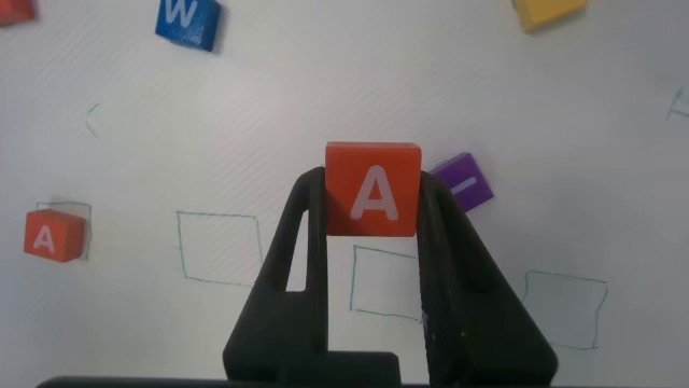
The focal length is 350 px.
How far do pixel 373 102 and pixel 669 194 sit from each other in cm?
18.6

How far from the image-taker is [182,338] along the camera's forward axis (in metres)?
0.253

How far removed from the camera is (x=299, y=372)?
0.061 m

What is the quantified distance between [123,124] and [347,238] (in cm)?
16.9

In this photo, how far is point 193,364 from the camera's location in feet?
0.836

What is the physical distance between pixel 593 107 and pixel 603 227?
7.4 centimetres

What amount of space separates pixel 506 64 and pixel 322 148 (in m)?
0.120

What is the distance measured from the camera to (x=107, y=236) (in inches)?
9.71

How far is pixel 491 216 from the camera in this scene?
219 mm

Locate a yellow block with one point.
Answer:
(549, 11)

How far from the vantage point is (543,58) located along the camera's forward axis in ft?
0.663

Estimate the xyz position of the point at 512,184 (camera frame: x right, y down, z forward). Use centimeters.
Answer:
(10.6, -0.8, 21.5)

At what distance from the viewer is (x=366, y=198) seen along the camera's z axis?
0.114 metres

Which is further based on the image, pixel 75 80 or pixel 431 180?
pixel 75 80

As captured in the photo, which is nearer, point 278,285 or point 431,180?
point 278,285

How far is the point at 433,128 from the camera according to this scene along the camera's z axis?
0.214m

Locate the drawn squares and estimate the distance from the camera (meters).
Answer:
(384, 282), 0.232 meters

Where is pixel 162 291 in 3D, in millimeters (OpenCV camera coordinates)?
(-129, 67, 249)
